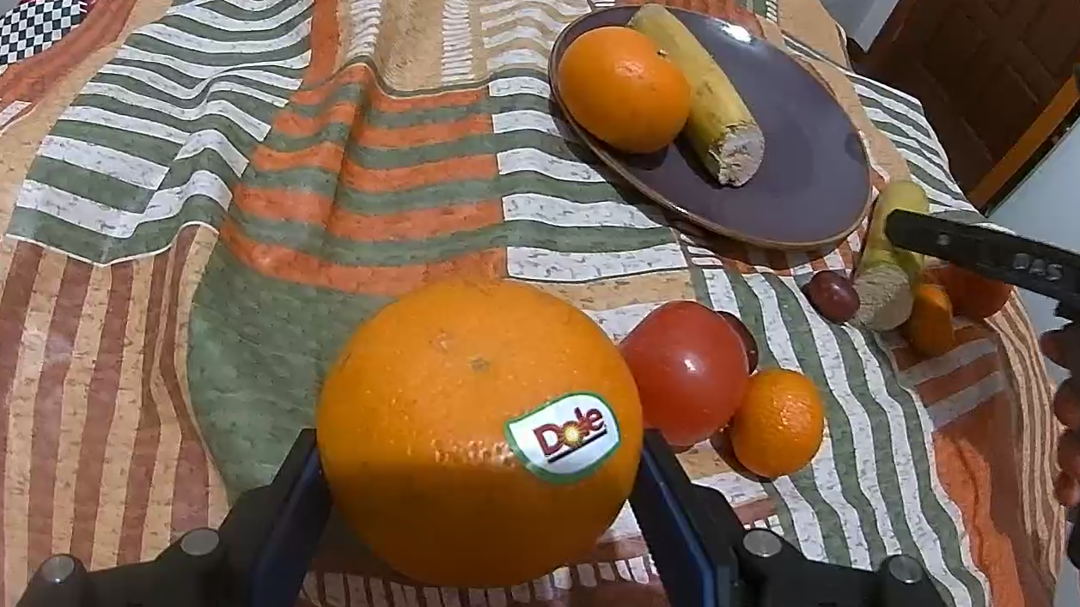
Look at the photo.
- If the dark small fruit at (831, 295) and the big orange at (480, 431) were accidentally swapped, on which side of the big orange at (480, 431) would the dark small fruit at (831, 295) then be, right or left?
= left
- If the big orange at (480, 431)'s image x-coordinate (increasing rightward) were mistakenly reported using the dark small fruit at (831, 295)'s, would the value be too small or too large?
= too large
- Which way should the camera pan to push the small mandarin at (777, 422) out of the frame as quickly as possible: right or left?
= left
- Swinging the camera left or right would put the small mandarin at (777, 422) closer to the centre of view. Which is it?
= right
